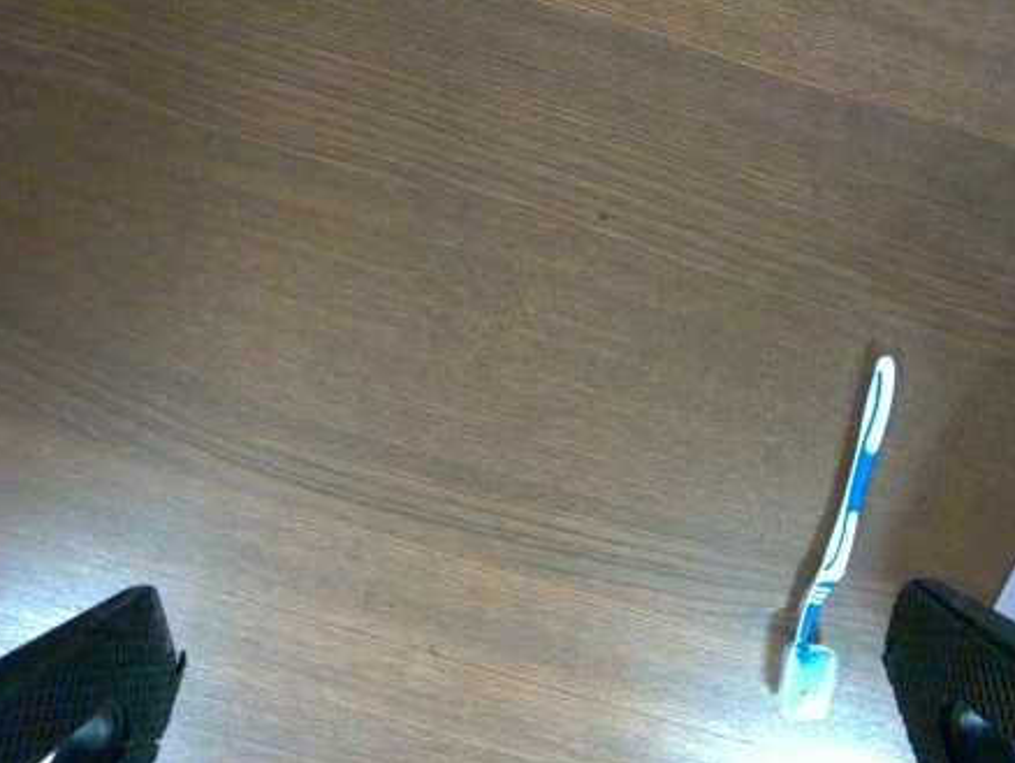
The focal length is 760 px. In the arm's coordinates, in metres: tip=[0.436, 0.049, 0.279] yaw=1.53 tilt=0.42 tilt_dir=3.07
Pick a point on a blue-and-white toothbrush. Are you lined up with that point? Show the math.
Blue-and-white toothbrush: at (807, 680)
Where the gripper would land: (530, 403)
Offset right in the picture ≈ 0.146 m
Offset up in the picture ≈ -0.143 m
Picture right, in the arm's axes = (cos(yaw), sin(yaw)) = (cos(1.53), sin(1.53)) = (0.041, 0.999)
Picture up, in the arm's axes = (-sin(yaw), cos(yaw)) = (-0.999, 0.041)
Move = offset right * picture right + offset up * picture up = 0.146 * (0.041, 0.999) + (-0.143) * (-0.999, 0.041) = (0.149, 0.140) m
Goal = tip + move = (0.436, 0.049) + (0.149, 0.140) = (0.585, 0.189) m
Distance to move = sqrt(0.149^2 + 0.140^2) = 0.204 m
Lined up (within 0.02 m)? 0.204 >= 0.02, so no
